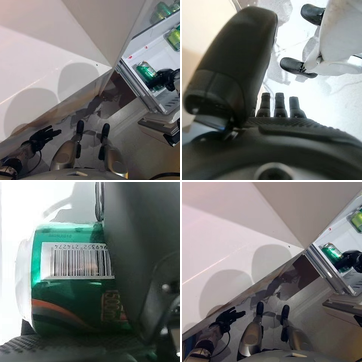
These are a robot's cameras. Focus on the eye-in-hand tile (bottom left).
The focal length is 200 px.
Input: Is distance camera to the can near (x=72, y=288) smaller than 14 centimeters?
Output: yes
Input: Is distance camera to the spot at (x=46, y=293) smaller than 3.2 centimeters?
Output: no
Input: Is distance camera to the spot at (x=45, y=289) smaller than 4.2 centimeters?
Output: no
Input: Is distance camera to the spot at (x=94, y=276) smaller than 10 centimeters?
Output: yes
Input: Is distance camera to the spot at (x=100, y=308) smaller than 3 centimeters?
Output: no
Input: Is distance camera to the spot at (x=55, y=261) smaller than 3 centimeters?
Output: no
